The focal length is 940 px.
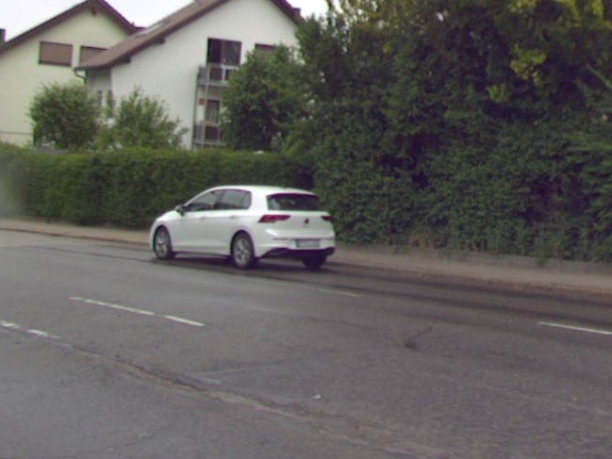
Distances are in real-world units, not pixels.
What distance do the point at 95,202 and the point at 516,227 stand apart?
16.1m

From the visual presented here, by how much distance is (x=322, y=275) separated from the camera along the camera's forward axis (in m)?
15.9

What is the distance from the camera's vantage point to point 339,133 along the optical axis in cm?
2096

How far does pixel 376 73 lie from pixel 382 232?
3359 millimetres

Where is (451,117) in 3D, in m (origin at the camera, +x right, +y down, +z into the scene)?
(2.93, -2.18, 18.60)

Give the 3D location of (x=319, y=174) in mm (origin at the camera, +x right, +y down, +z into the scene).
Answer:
(343, -1242, 21912)

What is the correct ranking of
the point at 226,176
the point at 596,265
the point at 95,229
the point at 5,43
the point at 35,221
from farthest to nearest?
1. the point at 5,43
2. the point at 35,221
3. the point at 95,229
4. the point at 226,176
5. the point at 596,265

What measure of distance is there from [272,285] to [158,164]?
14.0 metres

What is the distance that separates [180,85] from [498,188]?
32.7 meters

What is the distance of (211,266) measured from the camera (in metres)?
17.5

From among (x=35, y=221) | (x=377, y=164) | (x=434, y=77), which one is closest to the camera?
(x=434, y=77)

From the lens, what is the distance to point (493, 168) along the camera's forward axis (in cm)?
1782

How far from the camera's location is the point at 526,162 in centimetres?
1722

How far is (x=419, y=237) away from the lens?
19314mm

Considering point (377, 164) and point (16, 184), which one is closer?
point (377, 164)

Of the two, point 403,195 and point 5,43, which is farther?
point 5,43

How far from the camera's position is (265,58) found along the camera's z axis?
136ft

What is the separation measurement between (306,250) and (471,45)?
18.2ft

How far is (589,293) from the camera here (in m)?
13.6

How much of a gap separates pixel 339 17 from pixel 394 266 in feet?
21.0

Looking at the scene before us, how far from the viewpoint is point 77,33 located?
61435 mm

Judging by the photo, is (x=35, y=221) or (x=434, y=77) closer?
(x=434, y=77)

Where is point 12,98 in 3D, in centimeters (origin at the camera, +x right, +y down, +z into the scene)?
(-1788, -799, 6063)
